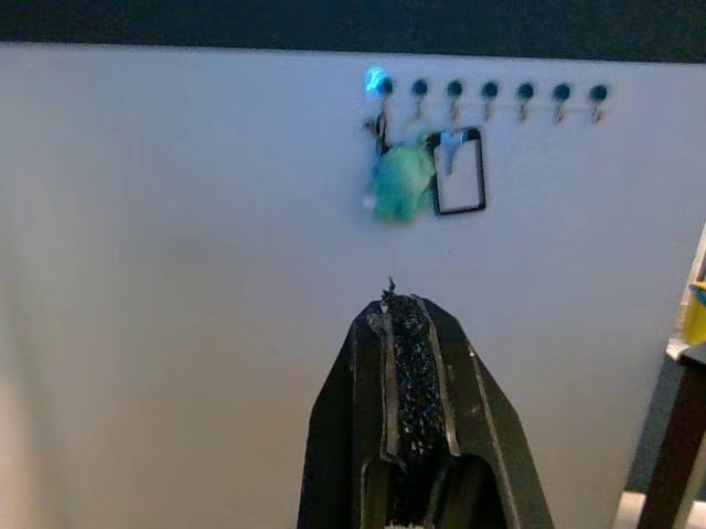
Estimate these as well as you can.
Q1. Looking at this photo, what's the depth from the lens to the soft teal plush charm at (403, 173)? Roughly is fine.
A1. It's about 0.47 metres away.

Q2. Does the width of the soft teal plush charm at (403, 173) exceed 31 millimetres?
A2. Yes

